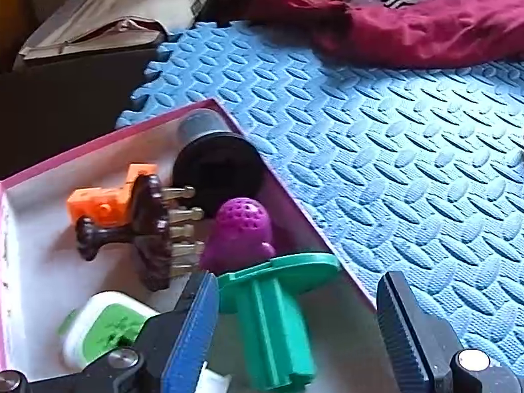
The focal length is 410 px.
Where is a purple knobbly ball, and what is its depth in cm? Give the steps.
Position in the image: (239, 233)
Opposite edges: (205, 242), (273, 225)
Span in pixels = sqrt((273 - 205)^2 + (242 - 225)^2) = 70 px
Physical span ≈ 3.7 cm
Depth = focal length * physical span / span in pixels = 410 * 3.7 / 70 = 21.7 cm
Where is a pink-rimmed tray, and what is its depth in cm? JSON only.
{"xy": [86, 153], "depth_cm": 27.7}
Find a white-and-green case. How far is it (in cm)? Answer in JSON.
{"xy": [106, 326], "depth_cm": 15.5}
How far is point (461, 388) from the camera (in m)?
0.071
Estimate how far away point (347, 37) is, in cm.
37.2
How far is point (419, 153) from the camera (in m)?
0.302
